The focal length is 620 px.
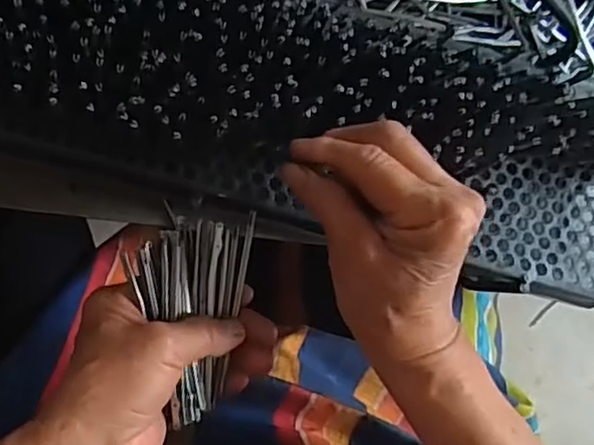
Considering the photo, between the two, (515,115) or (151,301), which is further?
(515,115)

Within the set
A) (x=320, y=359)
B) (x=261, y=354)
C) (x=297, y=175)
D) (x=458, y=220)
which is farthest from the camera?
(x=320, y=359)

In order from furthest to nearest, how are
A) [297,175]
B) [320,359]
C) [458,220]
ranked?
[320,359]
[297,175]
[458,220]

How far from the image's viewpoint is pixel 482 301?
0.53m

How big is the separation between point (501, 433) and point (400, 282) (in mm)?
89

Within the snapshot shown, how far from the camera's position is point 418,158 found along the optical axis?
0.989ft

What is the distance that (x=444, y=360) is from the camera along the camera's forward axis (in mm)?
312

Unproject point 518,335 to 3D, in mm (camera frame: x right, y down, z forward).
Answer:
(359, 185, 1092)

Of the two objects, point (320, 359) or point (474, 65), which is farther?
point (320, 359)

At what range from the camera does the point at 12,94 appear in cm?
31.0

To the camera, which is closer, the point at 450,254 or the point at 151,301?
the point at 450,254

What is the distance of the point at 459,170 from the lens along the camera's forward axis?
0.37 m

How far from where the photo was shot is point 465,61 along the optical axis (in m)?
0.38

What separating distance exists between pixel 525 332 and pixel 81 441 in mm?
954

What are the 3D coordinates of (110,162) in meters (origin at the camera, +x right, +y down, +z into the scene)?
(-0.115, -0.037, 0.366)

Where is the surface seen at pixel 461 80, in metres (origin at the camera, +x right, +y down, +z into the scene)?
(0.093, -0.083, 0.373)

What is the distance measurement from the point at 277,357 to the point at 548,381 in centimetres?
83.5

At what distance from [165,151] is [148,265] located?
70 millimetres

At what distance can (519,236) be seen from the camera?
1.416ft

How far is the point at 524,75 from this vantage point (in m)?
0.39

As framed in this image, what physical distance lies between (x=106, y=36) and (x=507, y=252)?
28.5 cm

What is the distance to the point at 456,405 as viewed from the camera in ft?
1.00

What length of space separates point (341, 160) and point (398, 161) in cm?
2.6
